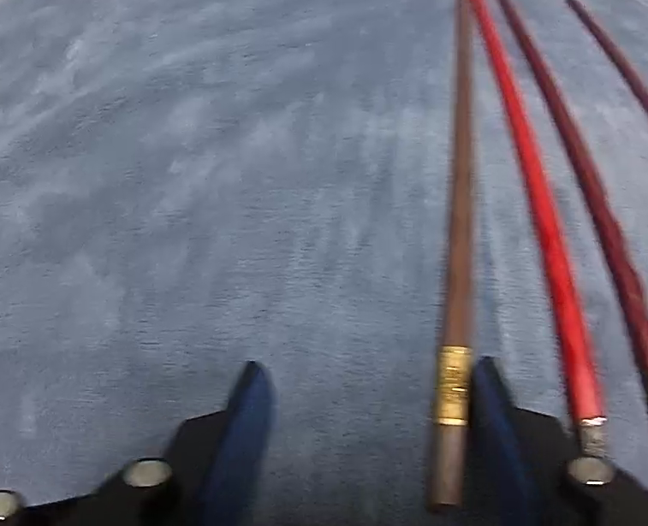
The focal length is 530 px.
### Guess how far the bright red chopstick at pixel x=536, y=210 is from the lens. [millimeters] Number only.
147

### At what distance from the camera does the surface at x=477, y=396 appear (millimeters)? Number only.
112

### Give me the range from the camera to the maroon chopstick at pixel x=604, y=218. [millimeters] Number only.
145

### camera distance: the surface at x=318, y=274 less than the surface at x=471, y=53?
Yep.

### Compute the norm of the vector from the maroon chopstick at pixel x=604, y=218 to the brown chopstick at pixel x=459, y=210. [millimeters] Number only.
47

